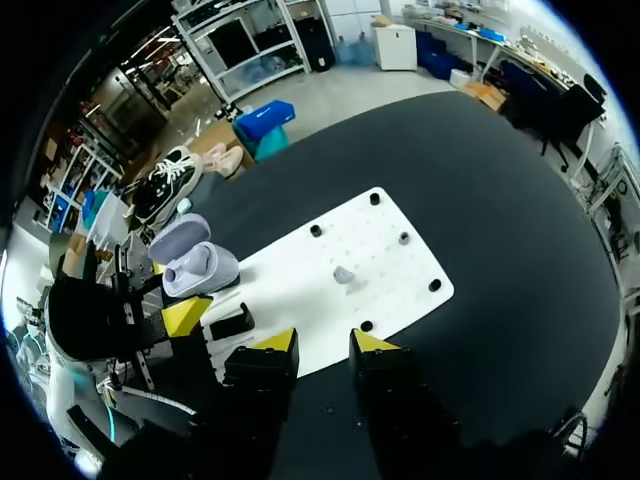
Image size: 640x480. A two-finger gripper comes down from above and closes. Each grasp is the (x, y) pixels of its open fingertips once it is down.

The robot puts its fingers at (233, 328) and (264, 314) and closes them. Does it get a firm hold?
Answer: No

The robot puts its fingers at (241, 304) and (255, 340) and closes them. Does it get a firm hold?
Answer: Yes

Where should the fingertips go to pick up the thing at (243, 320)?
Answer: [[234, 310], [245, 342]]

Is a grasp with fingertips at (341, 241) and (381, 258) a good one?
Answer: No

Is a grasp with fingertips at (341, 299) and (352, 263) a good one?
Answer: Yes

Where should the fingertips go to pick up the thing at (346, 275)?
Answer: [[337, 296], [354, 266]]

